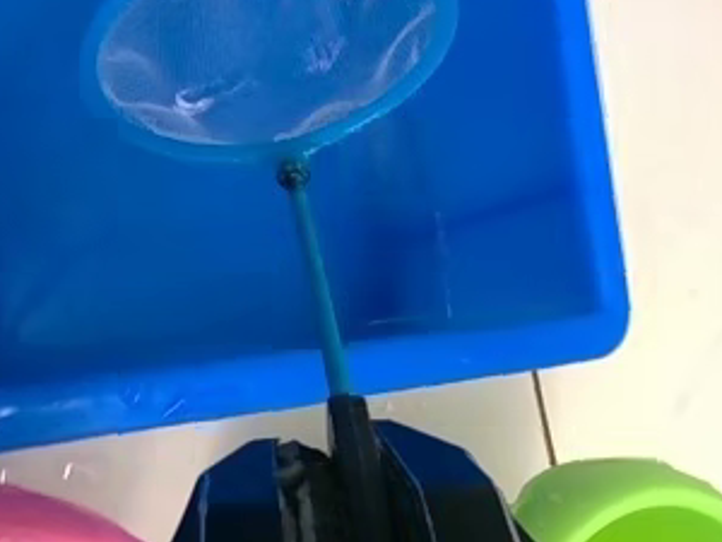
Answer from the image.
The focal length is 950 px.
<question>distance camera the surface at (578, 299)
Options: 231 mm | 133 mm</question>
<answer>231 mm</answer>
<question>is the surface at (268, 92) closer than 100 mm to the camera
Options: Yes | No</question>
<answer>No</answer>
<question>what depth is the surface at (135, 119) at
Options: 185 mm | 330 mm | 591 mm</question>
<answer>185 mm</answer>
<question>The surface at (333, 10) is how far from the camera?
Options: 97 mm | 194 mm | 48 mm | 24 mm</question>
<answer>194 mm</answer>
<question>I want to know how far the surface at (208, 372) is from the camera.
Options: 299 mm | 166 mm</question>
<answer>166 mm</answer>
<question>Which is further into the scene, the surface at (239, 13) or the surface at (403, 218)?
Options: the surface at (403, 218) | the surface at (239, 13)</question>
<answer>the surface at (403, 218)</answer>
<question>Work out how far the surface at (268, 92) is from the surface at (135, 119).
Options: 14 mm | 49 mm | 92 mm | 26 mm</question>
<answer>26 mm</answer>
